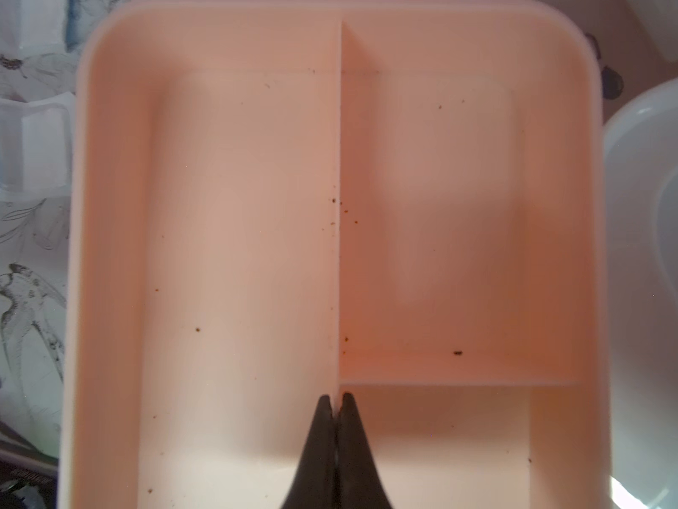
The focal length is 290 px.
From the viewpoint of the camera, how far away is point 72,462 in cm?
8.1

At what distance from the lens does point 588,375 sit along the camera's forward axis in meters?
0.090

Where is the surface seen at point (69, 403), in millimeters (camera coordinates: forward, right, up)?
(80, -77, -39)

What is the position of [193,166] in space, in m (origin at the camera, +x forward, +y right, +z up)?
(0.103, -0.053, 0.030)

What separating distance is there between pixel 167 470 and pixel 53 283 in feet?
1.000

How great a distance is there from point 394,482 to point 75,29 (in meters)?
0.458

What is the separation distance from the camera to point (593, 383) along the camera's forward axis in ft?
0.292

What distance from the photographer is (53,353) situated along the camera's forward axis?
29.1 cm

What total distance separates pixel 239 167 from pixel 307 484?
0.091 metres

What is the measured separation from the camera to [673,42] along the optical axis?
0.217 m

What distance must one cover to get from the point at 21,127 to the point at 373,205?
41.2cm

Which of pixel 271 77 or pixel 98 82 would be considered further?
pixel 271 77

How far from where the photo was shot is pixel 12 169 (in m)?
0.295

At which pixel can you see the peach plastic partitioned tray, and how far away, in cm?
[243, 221], 10.3 cm

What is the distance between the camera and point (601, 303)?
8.9cm

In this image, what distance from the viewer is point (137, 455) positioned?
103mm
